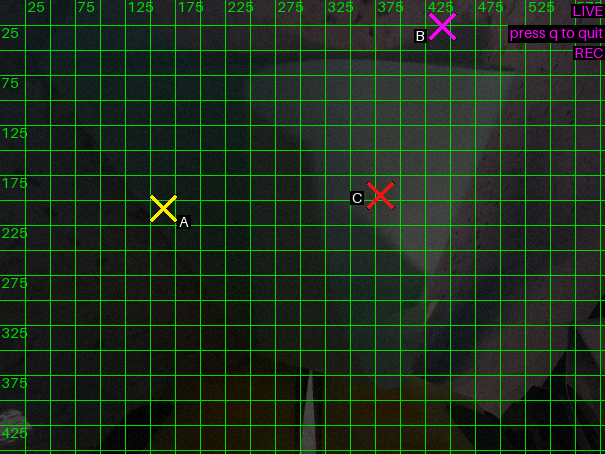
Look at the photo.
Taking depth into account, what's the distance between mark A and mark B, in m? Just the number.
0.061
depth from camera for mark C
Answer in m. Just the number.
0.078
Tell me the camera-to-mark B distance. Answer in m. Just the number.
0.070
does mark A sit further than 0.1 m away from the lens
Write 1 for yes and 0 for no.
0
